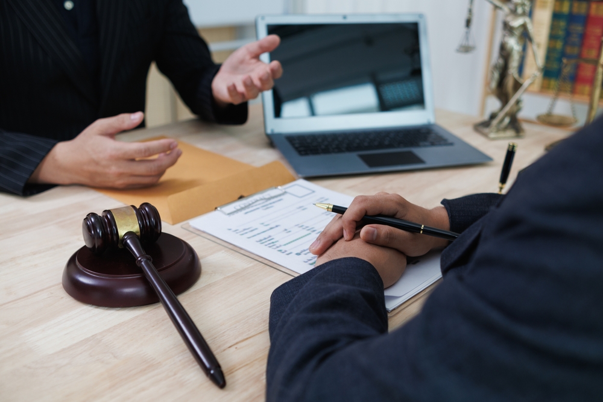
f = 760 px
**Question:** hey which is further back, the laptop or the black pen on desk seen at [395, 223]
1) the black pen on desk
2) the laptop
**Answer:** 2)

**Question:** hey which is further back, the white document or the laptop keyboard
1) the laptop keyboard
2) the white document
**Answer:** 1)

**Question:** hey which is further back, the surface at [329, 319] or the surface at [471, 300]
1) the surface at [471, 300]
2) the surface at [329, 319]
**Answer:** 2)

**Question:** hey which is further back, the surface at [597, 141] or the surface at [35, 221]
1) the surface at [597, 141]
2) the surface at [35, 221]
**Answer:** 2)

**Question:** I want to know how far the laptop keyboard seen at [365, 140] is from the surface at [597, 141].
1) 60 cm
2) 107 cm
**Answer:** 1)

